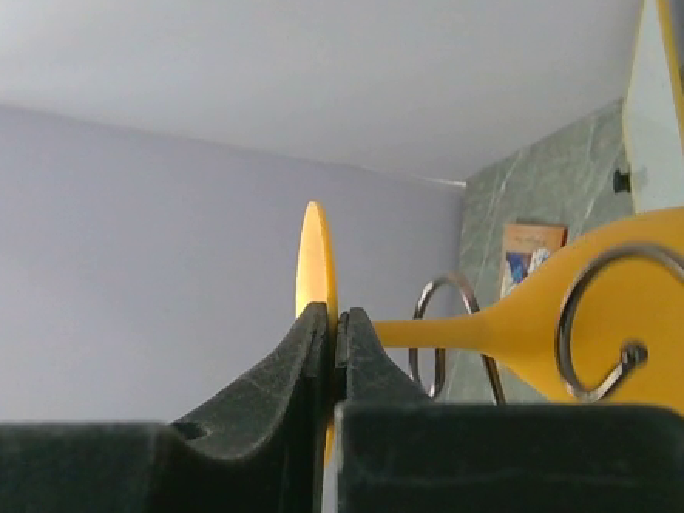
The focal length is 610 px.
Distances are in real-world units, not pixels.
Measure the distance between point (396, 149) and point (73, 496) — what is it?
0.907 meters

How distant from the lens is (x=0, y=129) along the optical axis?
35.29 inches

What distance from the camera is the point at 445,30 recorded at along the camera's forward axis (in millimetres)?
569

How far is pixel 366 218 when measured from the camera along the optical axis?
102.3cm

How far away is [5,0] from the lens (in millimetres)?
598

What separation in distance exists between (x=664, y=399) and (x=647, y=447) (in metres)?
0.144

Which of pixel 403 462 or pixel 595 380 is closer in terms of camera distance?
pixel 403 462

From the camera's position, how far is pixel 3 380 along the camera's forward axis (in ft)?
2.836

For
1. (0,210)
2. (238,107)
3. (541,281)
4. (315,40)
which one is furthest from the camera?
(0,210)

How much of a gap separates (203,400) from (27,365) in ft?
0.824

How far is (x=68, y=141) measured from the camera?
0.918 meters

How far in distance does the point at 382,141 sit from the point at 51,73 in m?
0.447

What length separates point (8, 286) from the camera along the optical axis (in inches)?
34.62

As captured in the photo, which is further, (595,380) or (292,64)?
(292,64)

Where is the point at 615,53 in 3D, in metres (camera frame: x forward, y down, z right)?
(0.573, -0.197, 0.266)

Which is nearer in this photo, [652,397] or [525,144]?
[652,397]

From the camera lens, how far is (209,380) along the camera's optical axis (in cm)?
93.1

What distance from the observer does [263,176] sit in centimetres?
98.5

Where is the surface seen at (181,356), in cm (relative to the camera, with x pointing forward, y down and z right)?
(92.5, 14.9, -24.1)

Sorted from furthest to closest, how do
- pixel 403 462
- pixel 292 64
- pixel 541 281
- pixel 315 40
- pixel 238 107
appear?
pixel 238 107 > pixel 292 64 > pixel 315 40 > pixel 541 281 > pixel 403 462

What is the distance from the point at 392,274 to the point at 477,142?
0.275 m

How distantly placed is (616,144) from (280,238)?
0.528m

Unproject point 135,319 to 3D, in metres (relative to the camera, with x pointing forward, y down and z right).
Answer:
(0.915, 0.093, -0.307)
